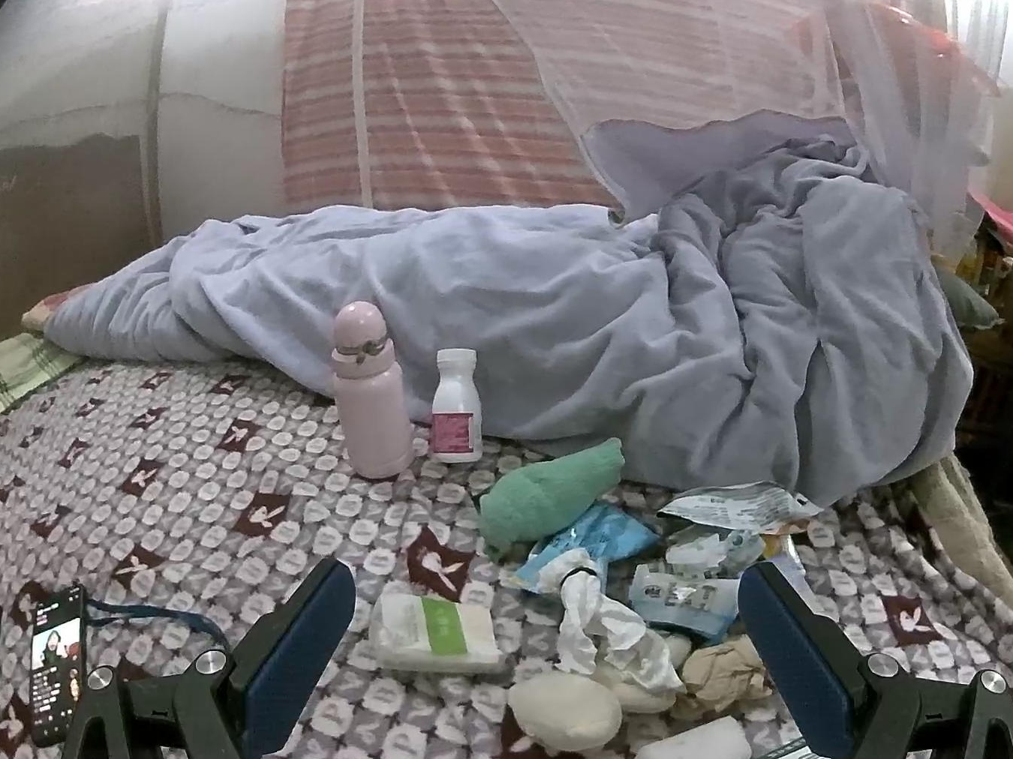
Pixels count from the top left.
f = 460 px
Width-wise, the green cloth near column 534, row 501 comes in at 0.053m.
The maximum extent of the green cloth near column 534, row 501 is roughly 0.117m.
The distance from the patterned bed cover near column 196, row 487 to the green cloth near column 534, row 501 is 0.358m.
